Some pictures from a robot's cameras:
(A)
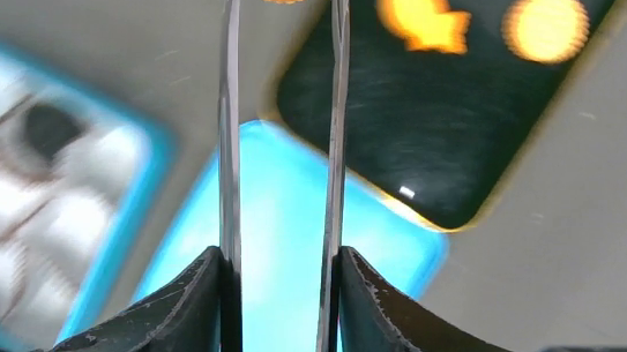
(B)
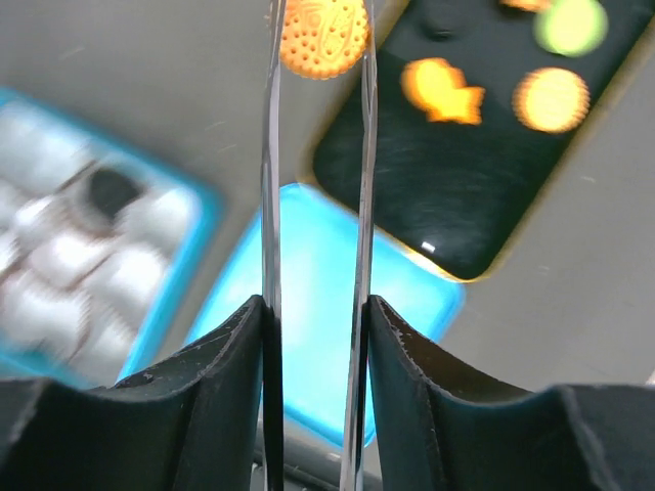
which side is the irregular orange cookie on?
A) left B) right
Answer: B) right
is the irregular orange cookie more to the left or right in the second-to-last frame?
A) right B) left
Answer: A) right
